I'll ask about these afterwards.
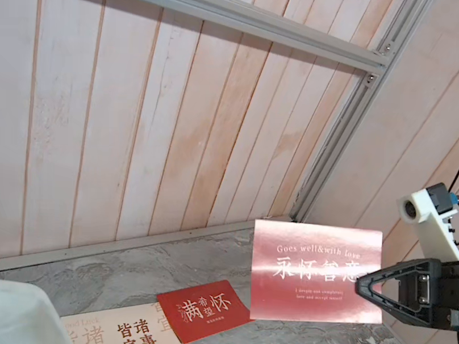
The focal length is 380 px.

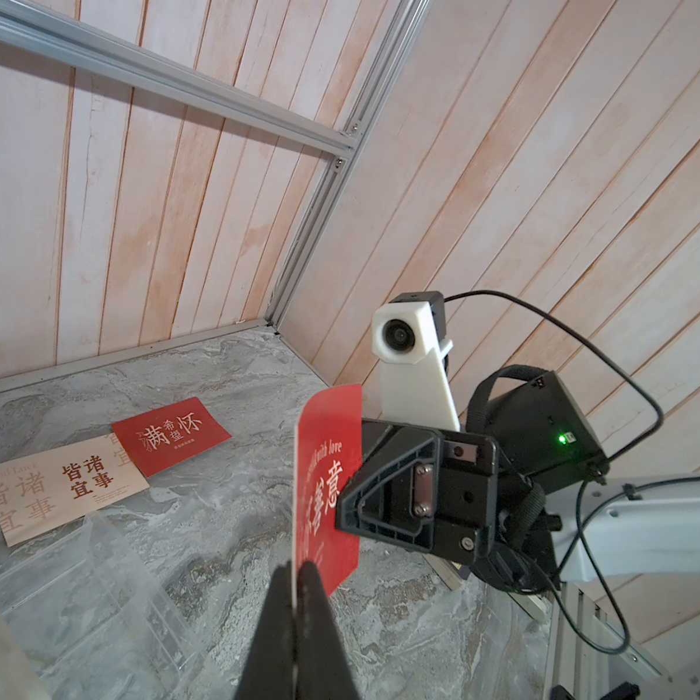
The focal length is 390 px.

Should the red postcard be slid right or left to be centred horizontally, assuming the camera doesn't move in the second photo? right
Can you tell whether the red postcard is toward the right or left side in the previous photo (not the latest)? right
